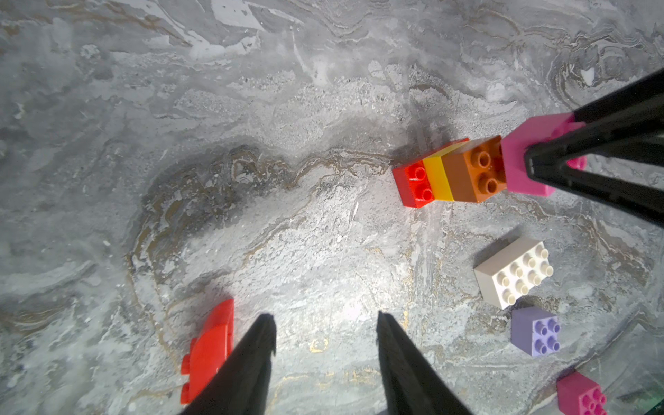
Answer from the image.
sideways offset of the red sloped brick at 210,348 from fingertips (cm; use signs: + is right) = -6.5
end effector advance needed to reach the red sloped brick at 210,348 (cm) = 1.8
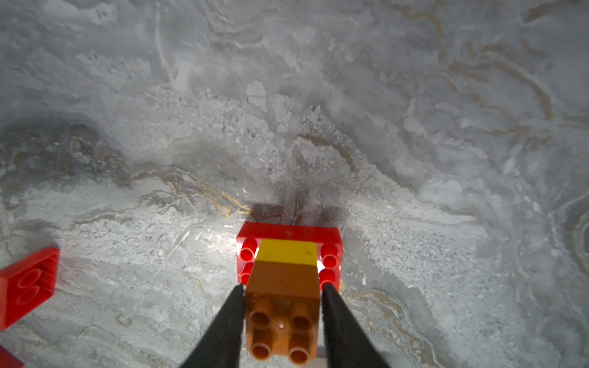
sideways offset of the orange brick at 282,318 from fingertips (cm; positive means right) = -0.2
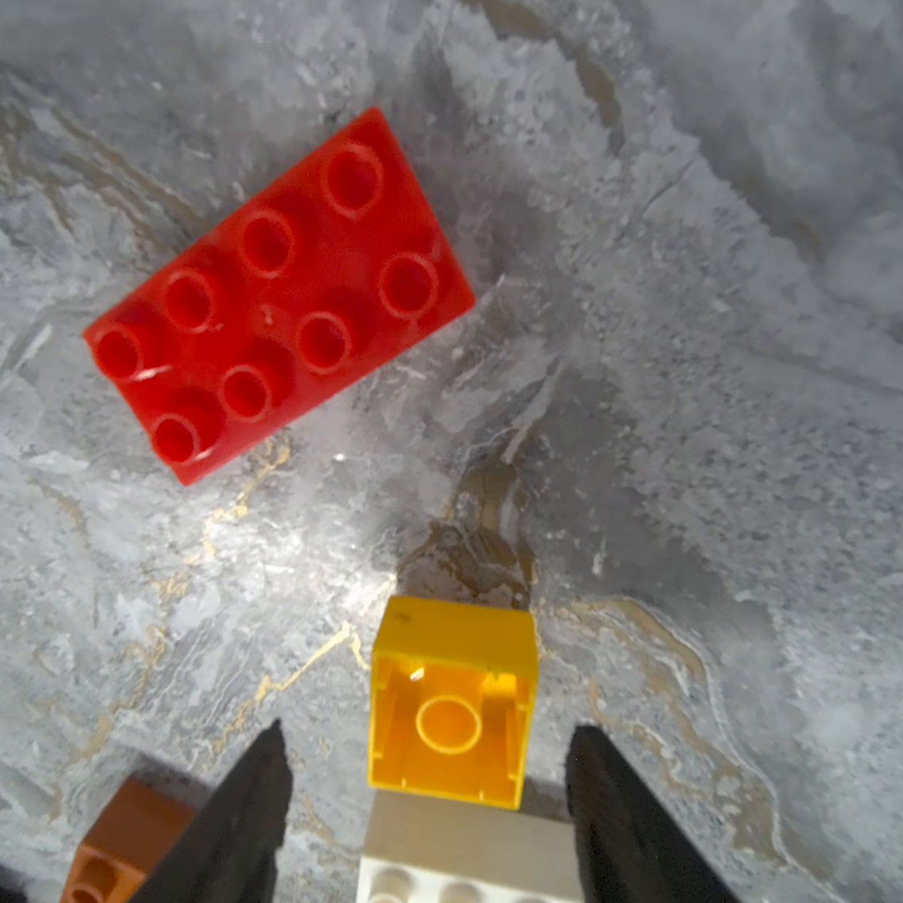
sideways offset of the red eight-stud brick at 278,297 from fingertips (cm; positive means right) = -2.6
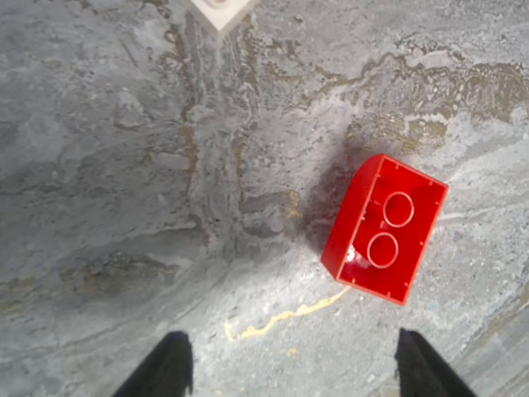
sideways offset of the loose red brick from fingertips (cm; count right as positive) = 3.5
